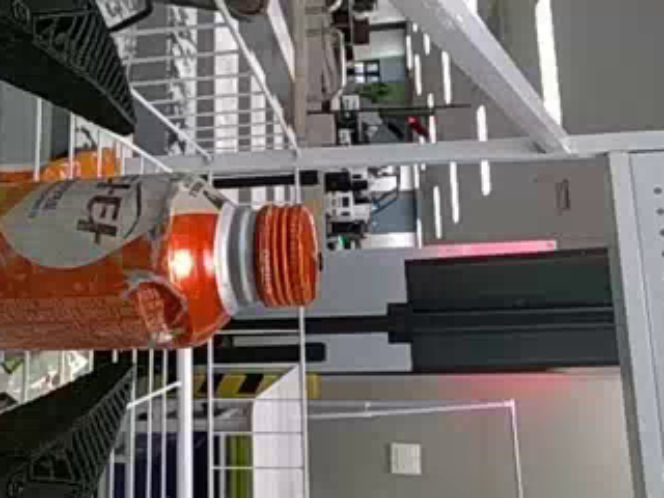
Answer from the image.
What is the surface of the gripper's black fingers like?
Ridged, with raised lines

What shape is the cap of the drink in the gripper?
A short cylinder

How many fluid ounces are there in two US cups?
16 fluid ounces

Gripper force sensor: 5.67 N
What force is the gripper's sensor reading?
5.67 N

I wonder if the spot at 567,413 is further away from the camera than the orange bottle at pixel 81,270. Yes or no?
Yes

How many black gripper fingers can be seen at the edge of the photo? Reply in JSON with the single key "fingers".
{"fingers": 2}

